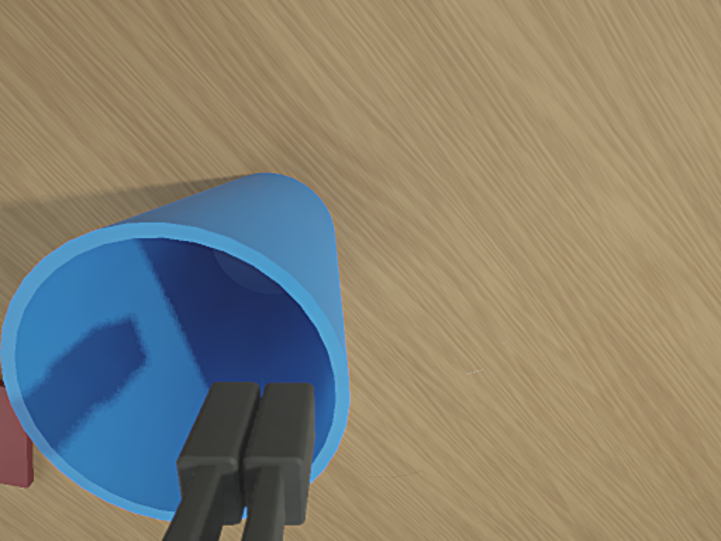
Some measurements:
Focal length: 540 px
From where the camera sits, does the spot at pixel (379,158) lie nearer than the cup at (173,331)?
nope

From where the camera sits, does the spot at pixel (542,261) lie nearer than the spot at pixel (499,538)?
yep

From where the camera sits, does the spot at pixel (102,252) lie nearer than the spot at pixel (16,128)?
yep

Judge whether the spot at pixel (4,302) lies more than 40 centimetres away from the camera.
nope

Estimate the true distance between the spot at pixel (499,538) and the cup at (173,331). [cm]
About 19.7 centimetres apart.

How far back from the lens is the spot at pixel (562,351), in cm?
It's roughly 22.9 centimetres from the lens.

